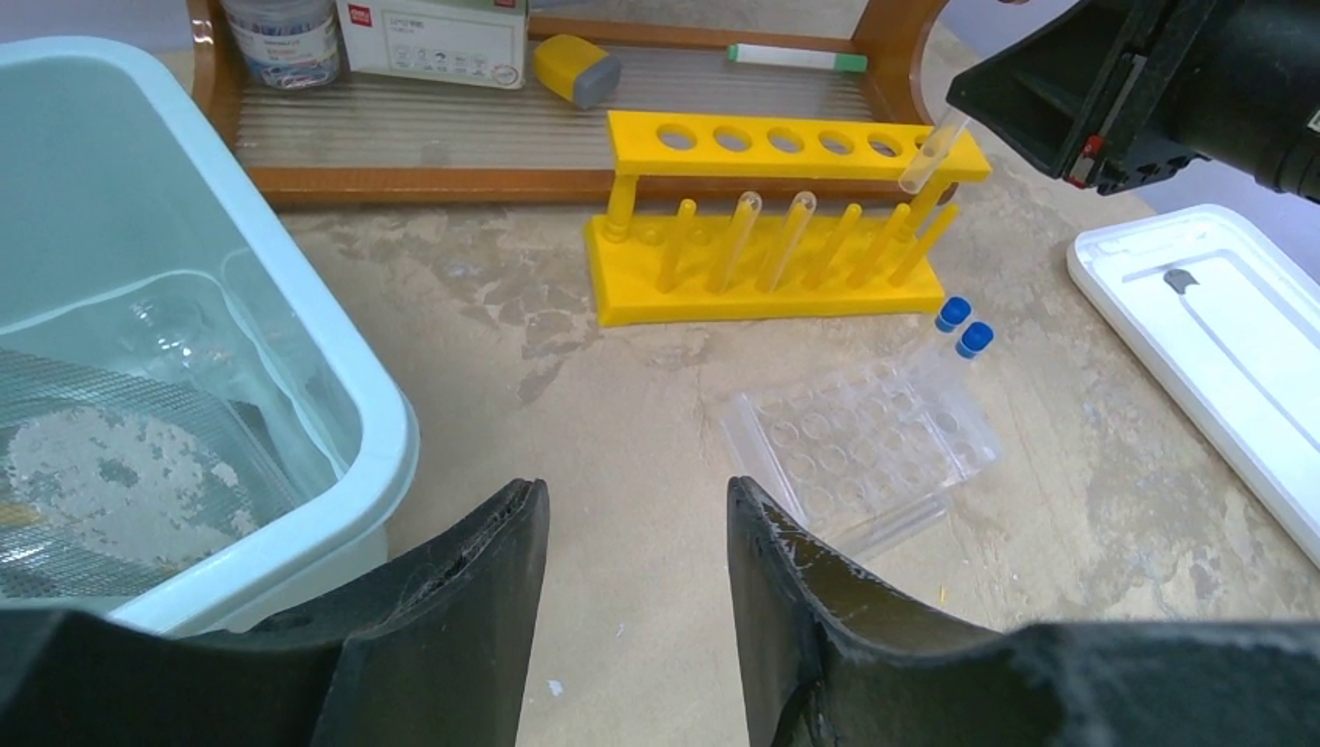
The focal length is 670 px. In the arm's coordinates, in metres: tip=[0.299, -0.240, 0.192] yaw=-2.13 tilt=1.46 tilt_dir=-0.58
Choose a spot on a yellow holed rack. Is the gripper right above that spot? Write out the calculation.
Yellow holed rack: pixel (681, 276)
Going straight down, the gripper lands at: (572, 667)
Offset right in the picture ≈ 0.043 m
Offset up in the picture ≈ 0.219 m
Picture right, in the arm's axes = (cos(yaw), sin(yaw)) = (cos(-2.13), sin(-2.13)) = (-0.531, -0.848)
Picture up, in the arm's axes = (-sin(yaw), cos(yaw)) = (0.848, -0.531)
Move = offset right × picture right + offset up × picture up = 0.043 × (-0.531, -0.848) + 0.219 × (0.848, -0.531) = (0.163, -0.153) m
Target = tip + move = (0.299, -0.240) + (0.163, -0.153) = (0.462, -0.393) m
Distance to move = √(0.163² + (-0.153)²) = 0.224 m
Lined up (within 0.02 m)? 0.224 ≥ 0.02, so no
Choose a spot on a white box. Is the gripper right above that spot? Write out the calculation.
White box: pixel (433, 39)
Going straight down, the gripper lands at: (572, 667)
Offset right in the picture ≈ -0.124 m
Offset up in the picture ≈ 0.349 m
Picture right, in the arm's axes = (cos(yaw), sin(yaw)) = (cos(-2.13), sin(-2.13)) = (-0.531, -0.848)
Picture up, in the arm's axes = (-sin(yaw), cos(yaw)) = (0.848, -0.531)
Move = offset right × picture right + offset up × picture up = -0.124 × (-0.531, -0.848) + 0.349 × (0.848, -0.531) = (0.362, -0.080) m
Target = tip + move = (0.299, -0.240) + (0.362, -0.080) = (0.661, -0.320) m
Distance to move = √(0.362² + (-0.080)²) = 0.371 m
Lined up (within 0.02 m)? 0.371 ≥ 0.02, so no
